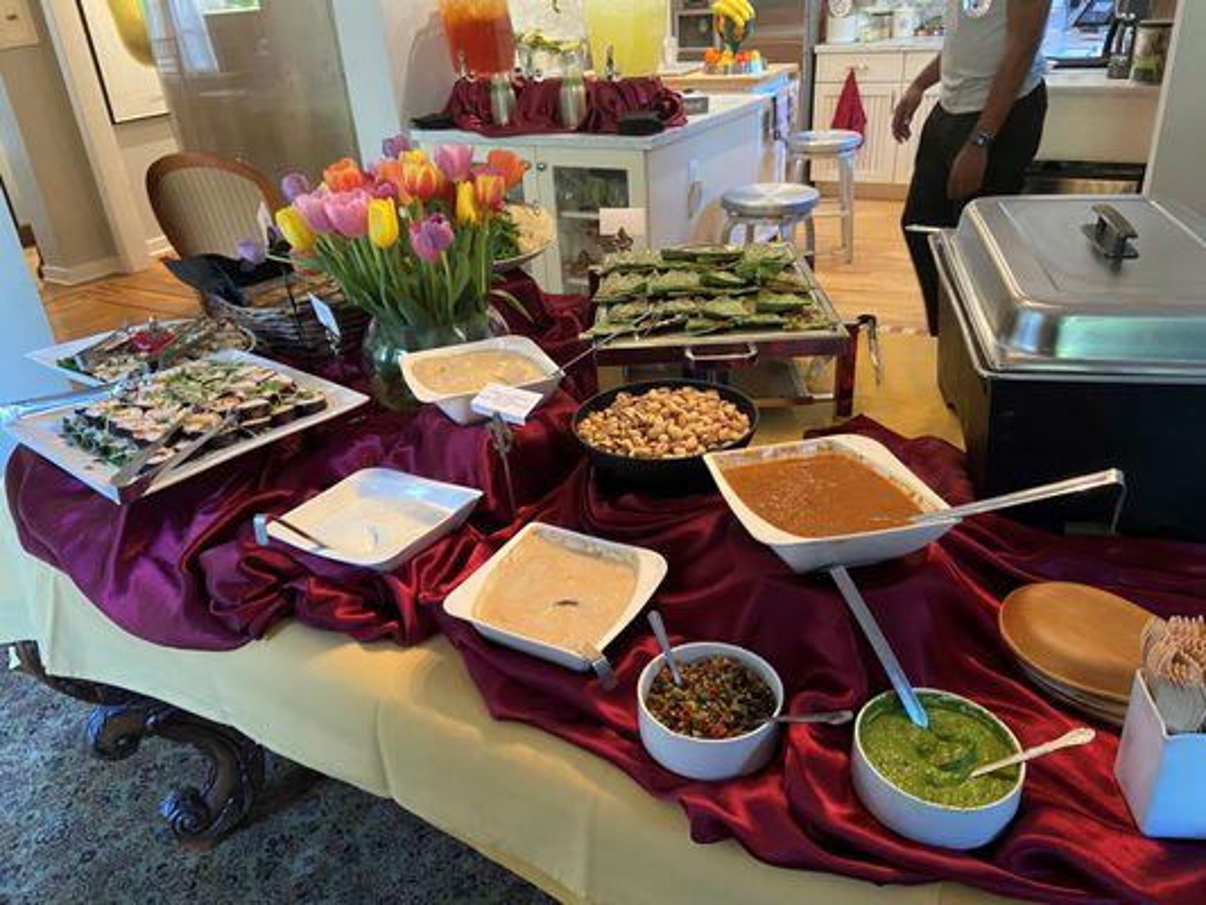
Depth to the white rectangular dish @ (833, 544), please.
151 cm

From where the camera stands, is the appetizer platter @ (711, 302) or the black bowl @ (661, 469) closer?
the black bowl

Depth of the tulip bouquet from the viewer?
200 cm

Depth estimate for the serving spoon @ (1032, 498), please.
150 cm

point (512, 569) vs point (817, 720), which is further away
point (512, 569)

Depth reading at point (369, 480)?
195 cm

